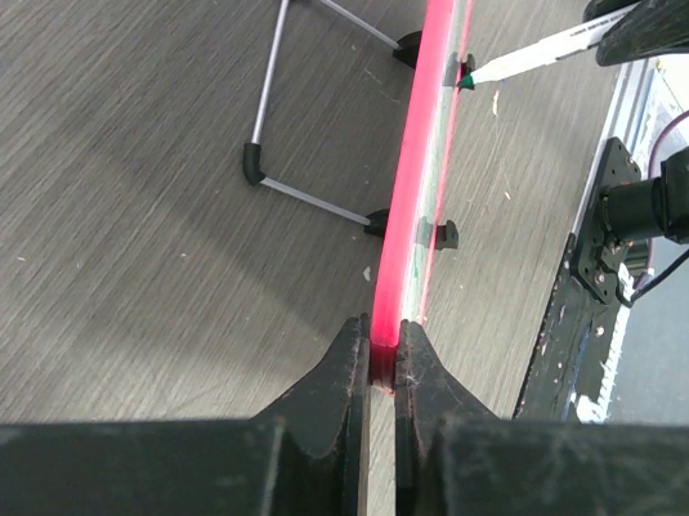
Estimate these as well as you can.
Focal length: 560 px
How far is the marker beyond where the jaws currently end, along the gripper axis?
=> 12.2 centimeters ahead.
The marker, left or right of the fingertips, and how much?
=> 7.5 centimeters right, roughly.
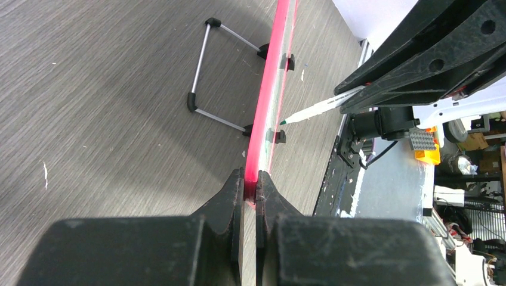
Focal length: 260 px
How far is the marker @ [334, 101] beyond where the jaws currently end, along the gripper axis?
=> 8.8 centimeters ahead.
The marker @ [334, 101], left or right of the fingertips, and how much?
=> 7.3 centimeters right, roughly.
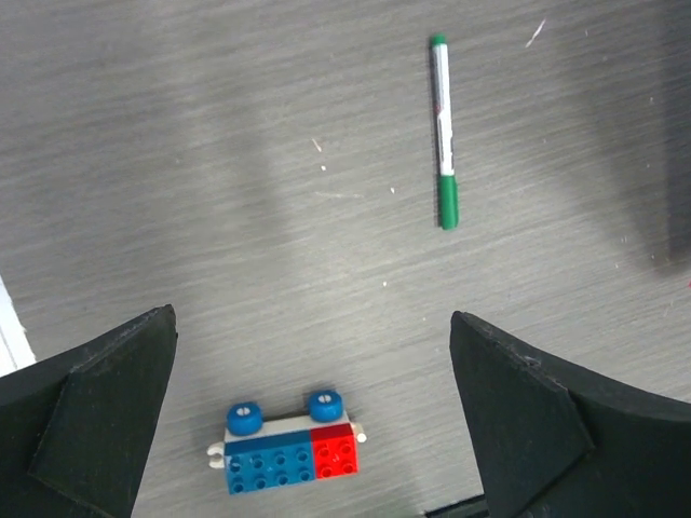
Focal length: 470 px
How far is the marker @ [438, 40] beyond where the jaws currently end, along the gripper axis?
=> 25.8 centimeters ahead.
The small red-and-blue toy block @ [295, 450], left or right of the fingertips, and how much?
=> 1.5 centimeters left, roughly.
